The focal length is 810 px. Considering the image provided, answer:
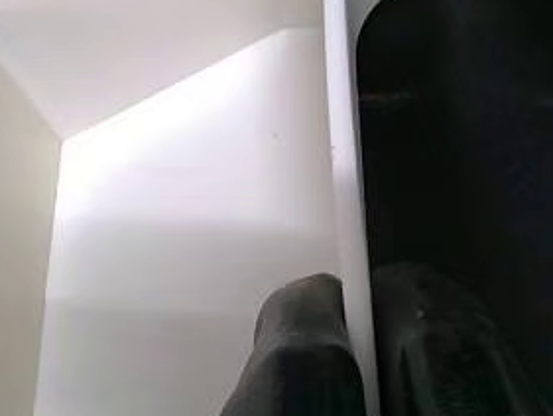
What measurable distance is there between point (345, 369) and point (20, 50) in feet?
0.332

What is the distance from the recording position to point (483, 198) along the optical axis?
13.5 cm

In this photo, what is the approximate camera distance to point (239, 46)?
0.155m

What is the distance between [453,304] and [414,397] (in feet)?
0.043

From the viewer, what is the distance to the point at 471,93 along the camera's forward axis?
0.474 ft

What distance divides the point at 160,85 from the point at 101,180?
2.2 cm

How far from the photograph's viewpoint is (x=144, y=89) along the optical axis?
0.160 m

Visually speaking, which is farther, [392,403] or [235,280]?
[235,280]

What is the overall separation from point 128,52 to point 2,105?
0.081 ft

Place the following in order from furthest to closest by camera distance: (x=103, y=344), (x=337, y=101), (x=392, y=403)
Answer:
(x=103, y=344) → (x=337, y=101) → (x=392, y=403)

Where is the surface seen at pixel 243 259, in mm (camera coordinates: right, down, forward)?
(-6, 9, 139)

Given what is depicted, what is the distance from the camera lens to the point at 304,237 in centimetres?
13.8

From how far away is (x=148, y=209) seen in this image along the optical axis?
14.9 centimetres

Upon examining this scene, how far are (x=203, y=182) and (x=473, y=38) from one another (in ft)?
0.185

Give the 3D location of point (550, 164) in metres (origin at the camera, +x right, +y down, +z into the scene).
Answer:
(0.047, -0.007, 0.136)

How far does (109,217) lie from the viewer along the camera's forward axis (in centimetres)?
15.0

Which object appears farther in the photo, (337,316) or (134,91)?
(134,91)

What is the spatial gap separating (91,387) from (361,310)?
0.069 m

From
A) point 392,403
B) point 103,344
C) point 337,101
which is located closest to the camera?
point 392,403

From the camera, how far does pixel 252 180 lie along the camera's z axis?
0.145m

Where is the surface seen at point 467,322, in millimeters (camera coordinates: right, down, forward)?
(18, 11, 73)

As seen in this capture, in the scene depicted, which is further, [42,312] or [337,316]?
[42,312]

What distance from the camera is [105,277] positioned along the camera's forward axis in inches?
5.68
